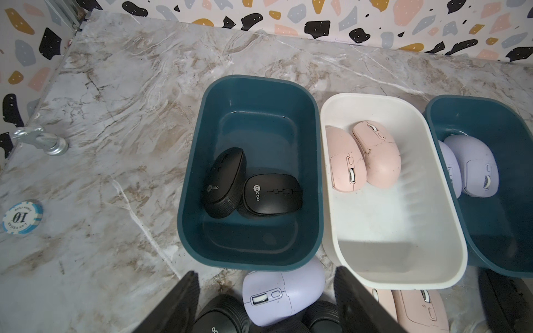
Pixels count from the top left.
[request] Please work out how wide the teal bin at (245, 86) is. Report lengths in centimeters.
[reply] Around 16.3cm.
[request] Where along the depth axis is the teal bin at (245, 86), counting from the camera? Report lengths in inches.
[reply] Around 11.1in.
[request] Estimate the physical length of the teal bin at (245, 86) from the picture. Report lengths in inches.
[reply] Around 9.4in.
